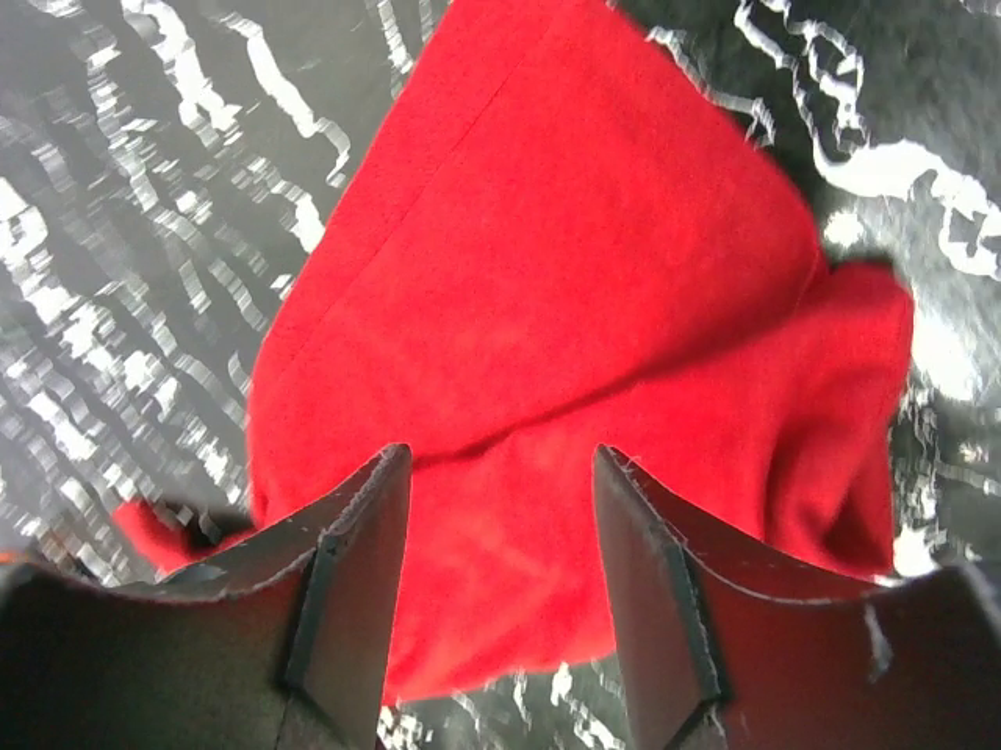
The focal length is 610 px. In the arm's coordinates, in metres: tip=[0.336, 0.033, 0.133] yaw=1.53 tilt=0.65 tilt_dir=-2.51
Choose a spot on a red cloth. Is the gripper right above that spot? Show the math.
Red cloth: at (560, 266)
Spot straight below the gripper: (626, 331)
Offset right in the image ~ -0.028 m
Offset up in the image ~ 0.024 m
Image right, in the arm's axes = (cos(yaw), sin(yaw)) = (cos(1.53), sin(1.53)) = (0.041, 0.999)
Image up, in the arm's axes = (-sin(yaw), cos(yaw)) = (-0.999, 0.041)
Move = offset right * image right + offset up * image up = -0.028 * (0.041, 0.999) + 0.024 * (-0.999, 0.041) = (-0.025, -0.027) m
Target = tip + move = (0.336, 0.033) + (-0.025, -0.027) = (0.311, 0.006) m
Distance to move = sqrt((-0.025)**2 + (-0.027)**2) = 0.037 m
Lined up (within 0.02 m)? 0.037 >= 0.02, so no
